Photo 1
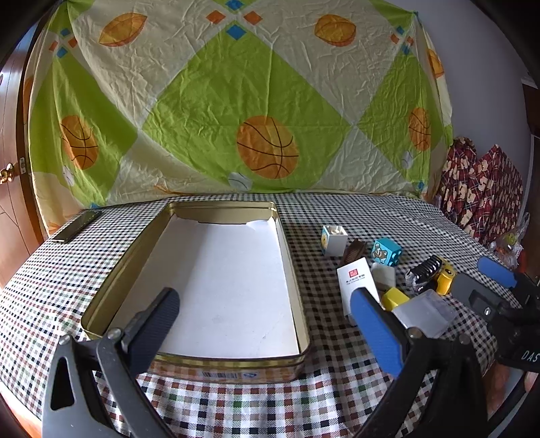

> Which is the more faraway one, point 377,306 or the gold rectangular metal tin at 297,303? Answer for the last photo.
I'd go with the gold rectangular metal tin at 297,303.
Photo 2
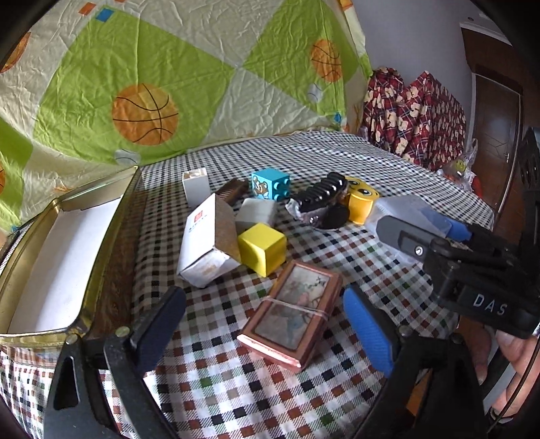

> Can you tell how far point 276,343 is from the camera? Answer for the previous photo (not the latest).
Estimated at 16.9cm.
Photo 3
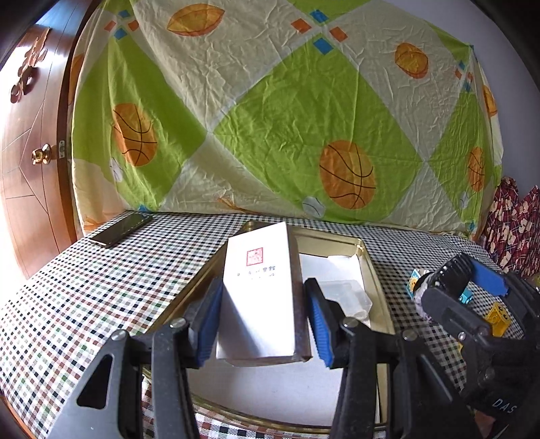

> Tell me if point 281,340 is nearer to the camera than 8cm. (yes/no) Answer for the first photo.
no
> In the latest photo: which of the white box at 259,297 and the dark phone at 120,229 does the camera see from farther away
The dark phone, I'd say.
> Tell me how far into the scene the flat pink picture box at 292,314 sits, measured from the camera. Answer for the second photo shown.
Roughly 11.4cm from the viewpoint.
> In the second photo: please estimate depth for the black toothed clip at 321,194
Approximately 18.6cm.
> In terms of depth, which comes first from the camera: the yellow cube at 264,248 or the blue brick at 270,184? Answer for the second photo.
It looks like the yellow cube is nearer.
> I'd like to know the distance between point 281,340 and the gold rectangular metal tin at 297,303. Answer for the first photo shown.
roughly 4.0cm
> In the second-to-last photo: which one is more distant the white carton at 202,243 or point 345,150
Point 345,150 is further away.
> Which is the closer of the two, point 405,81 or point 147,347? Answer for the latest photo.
Point 147,347, by the look of it.
